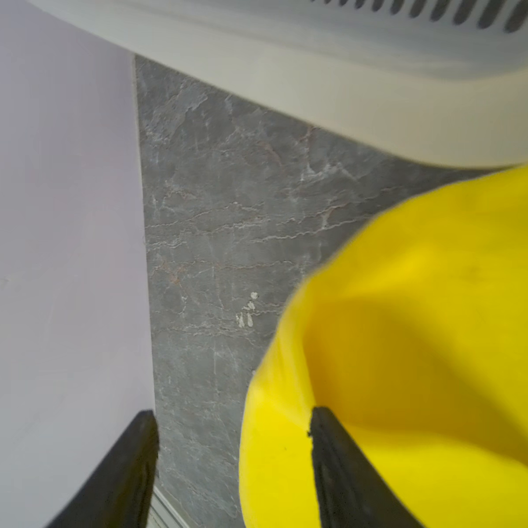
> Quick one: lateral offset from the jaws to the yellow cloth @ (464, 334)?
4.4 inches to the right
> How far must the jaws travel forward to reach the level of the yellow cloth?
~1.8 inches
